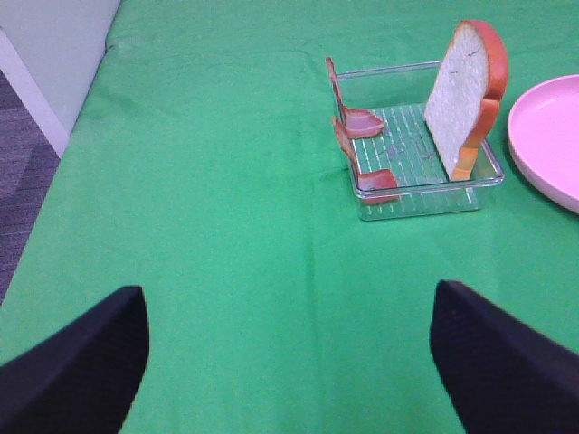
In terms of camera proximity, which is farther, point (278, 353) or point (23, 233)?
point (23, 233)

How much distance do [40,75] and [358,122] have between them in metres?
0.376

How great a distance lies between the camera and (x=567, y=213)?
1.397 feet

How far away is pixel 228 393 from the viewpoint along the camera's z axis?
344mm

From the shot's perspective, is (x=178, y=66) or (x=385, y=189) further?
(x=178, y=66)

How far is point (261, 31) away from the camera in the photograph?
0.698m

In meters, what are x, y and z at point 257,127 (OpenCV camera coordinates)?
(-0.037, -0.086, 0.549)

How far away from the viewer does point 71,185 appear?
20.04 inches

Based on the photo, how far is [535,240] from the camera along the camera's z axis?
1.345ft

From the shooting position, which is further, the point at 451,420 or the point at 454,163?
the point at 454,163

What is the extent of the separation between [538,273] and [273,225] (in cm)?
24.0

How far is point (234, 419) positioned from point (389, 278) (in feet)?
0.562

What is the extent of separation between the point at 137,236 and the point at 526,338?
415mm

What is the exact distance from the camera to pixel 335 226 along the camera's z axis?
43.9 centimetres

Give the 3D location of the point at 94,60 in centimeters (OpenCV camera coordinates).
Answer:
(-28.4, -20.1, 66.1)

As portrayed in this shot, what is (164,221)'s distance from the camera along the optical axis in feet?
1.515

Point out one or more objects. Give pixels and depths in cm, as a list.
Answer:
- bacon (357, 122): 52.9 cm

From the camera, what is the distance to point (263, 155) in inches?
20.29
